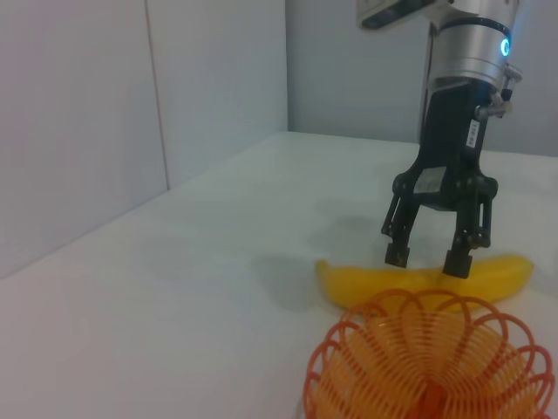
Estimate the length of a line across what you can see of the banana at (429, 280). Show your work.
True size: about 18.2 cm
Edges: (322, 284), (529, 278)
Size in pixels = sqrt((529 - 322)^2 + (284 - 278)^2) = 207 px
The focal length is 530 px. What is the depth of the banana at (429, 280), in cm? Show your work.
Distance from the camera = focal length * true size / size in pixels = 530 * 18.2 / 207 = 46.6 cm
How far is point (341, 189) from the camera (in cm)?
72.4
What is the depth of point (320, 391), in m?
0.319
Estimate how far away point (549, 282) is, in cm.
48.3
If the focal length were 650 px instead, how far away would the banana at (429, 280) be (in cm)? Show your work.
Distance from the camera = focal length * true size / size in pixels = 650 * 18.2 / 207 = 57.1 cm
